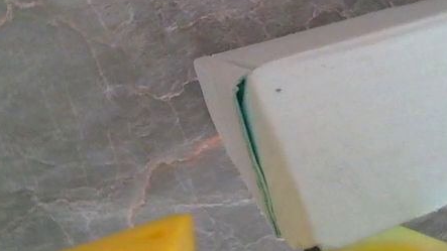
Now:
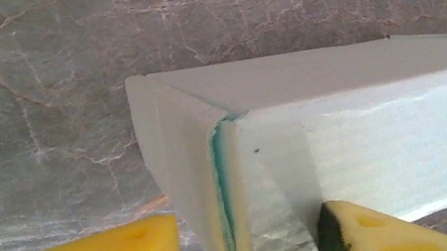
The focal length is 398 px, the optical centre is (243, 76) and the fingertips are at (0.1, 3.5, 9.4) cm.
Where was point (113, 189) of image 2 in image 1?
[175, 123]
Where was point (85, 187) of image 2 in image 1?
[150, 122]
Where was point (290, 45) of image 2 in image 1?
out of view
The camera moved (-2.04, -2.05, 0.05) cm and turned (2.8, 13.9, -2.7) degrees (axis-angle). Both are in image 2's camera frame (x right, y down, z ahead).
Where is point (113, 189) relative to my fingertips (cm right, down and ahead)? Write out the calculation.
Same point in image 1: (175, 123)
Lens distortion: small
Corrected for the turn = (175, 123) rotated by (-2.8, -13.9, 2.7) degrees = (65, 141)
Shift in x = 65 - 113 = -48 px
Pixels from centre = 65 - 243 = -178 px
Depth = (focal length * move right - pixels from centre * move ahead) / shift = (398 * (-2.04) - (-178) * 0.05) / (-48) = (-811.92 - (-8.9)) / (-48) = -803.02 / (-48) = 16.7 cm
Right of the camera = (x - centre x) * depth / focal length = (113 - 243) * 16.7 / 398 = -5.5 cm
Down from the camera = (y - centre y) * depth / focal length = (189 - 76) * 16.7 / 398 = 4.7 cm
Offset = (right, down, depth) - fingertips = (-5.5, 4.7, 16.7) - (0.1, 3.5, 9.4) = (-5.6, 1.2, 7.3) cm
Between the fingers? no
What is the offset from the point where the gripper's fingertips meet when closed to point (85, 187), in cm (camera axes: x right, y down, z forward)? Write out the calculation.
Same point in image 1: (150, 122)
Lens distortion: small
Corrected for the turn = (150, 122) rotated by (-2.8, -13.9, 2.7) degrees = (36, 140)
Shift in x = 36 - 85 = -49 px
Pixels from centre = 36 - 243 = -207 px
Depth = (focal length * move right - pixels from centre * move ahead) / shift = (398 * (-2.04) - (-207) * 0.05) / (-49) = (-811.92 - (-10.35)) / (-49) = -801.57 / (-49) = 16.4 cm
Right of the camera = (x - centre x) * depth / focal length = (85 - 243) * 16.4 / 398 = -6.5 cm
Down from the camera = (y - centre y) * depth / focal length = (187 - 76) * 16.4 / 398 = 4.6 cm
Offset = (right, down, depth) - fingertips = (-6.5, 4.6, 16.4) - (0.1, 3.5, 9.4) = (-6.6, 1.1, 7.0) cm
Between the fingers? no
